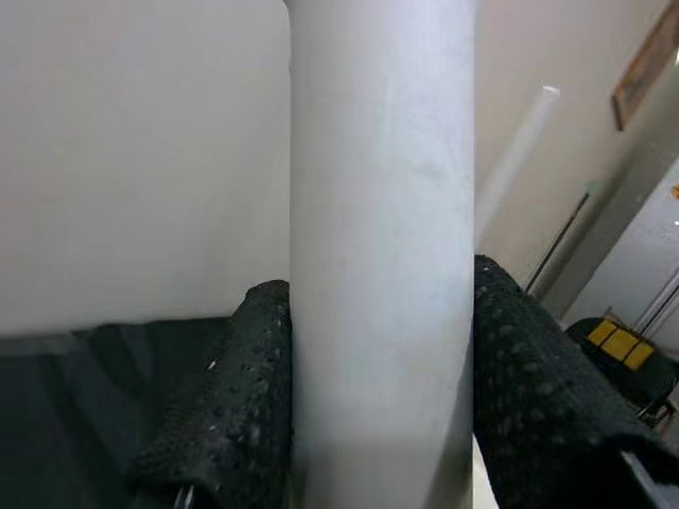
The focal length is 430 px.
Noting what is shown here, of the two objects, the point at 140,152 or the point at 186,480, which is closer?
the point at 186,480

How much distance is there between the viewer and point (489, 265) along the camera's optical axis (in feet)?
0.29

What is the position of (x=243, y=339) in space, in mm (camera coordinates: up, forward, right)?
(-14, 71, -16)

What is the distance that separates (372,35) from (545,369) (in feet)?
0.19

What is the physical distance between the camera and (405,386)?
0.238ft

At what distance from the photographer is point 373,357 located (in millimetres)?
72

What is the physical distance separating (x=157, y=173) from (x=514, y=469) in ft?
1.50

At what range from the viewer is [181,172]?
462 mm

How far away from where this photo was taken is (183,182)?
1.540 feet

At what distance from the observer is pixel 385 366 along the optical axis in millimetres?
72

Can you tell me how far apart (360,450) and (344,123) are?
2.20 inches

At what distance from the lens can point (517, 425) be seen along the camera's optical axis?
62 millimetres

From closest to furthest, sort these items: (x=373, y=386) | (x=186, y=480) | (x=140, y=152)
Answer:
(x=186, y=480), (x=373, y=386), (x=140, y=152)

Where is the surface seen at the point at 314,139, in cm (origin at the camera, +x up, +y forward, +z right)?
(2.1, 7.8, -0.5)

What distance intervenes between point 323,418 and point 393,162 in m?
0.05

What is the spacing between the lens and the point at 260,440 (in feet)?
0.20

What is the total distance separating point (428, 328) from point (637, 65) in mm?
1262

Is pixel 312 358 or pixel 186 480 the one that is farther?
pixel 312 358

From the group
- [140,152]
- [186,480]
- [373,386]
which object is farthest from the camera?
[140,152]

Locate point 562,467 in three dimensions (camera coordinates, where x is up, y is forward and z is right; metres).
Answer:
(-0.027, 0.055, 0.028)

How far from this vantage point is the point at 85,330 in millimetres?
484

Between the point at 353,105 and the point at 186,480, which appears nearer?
the point at 186,480
